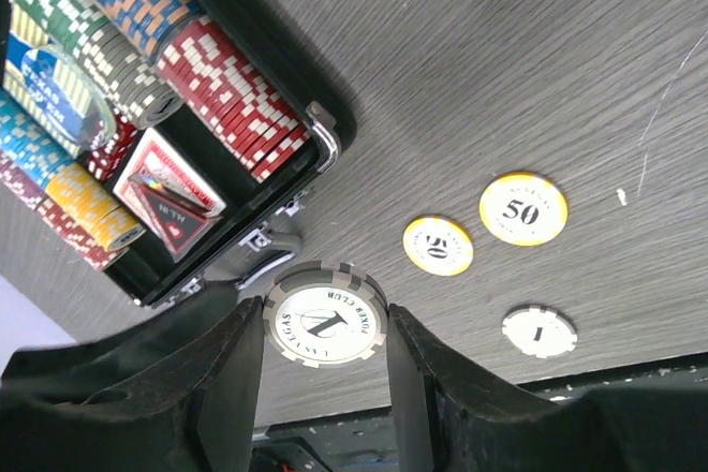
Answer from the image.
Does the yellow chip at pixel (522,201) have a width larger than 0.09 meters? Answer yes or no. No
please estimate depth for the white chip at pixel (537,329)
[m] 0.262 meters
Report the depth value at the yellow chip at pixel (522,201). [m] 0.217 meters
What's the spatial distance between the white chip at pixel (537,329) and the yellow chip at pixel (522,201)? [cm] 8.6 centimeters
